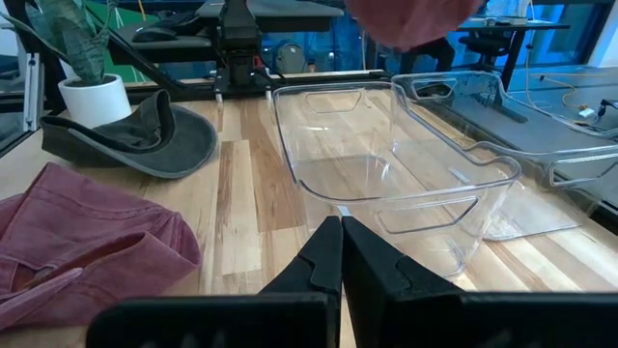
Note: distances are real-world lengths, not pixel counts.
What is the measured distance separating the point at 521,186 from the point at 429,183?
4.69 inches

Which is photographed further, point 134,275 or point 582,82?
point 582,82

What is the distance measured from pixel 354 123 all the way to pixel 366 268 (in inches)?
20.68

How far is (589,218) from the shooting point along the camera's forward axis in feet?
1.131

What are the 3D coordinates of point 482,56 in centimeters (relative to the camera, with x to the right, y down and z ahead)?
(184.4, -128.4, 337.6)

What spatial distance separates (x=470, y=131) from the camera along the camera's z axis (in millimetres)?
557

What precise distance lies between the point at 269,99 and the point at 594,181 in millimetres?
563

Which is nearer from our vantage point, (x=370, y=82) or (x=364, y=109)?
(x=364, y=109)

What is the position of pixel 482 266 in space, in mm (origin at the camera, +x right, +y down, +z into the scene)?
(156, 85, 286)

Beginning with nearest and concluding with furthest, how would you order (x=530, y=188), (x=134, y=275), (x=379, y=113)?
(x=134, y=275) → (x=530, y=188) → (x=379, y=113)

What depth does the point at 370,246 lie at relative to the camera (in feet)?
0.264

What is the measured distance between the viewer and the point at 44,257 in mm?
270

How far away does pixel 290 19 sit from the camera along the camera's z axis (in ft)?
3.323

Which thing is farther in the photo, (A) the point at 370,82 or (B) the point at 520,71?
(B) the point at 520,71

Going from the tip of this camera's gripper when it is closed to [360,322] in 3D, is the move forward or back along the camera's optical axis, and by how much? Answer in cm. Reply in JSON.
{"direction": "back", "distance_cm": 3.1}

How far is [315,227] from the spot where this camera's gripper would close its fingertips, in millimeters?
220

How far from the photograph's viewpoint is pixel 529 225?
334 millimetres

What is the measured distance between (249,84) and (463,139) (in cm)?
46.1

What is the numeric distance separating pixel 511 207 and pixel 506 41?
3.559m

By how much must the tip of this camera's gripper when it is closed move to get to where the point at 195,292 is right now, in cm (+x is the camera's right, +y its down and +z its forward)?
(-10.9, 8.1, 15.2)

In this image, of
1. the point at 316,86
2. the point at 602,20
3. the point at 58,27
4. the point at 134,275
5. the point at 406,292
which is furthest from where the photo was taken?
the point at 602,20

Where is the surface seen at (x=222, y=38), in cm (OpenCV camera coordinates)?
(-18.1, -27.3, 62.2)

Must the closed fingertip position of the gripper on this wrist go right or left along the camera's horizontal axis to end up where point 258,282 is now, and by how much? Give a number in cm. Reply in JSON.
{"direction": "left", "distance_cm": 5.8}

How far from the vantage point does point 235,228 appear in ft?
1.084

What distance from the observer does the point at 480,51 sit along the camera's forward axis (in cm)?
326.0

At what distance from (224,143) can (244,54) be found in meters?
0.270

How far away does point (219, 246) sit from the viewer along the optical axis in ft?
1.011
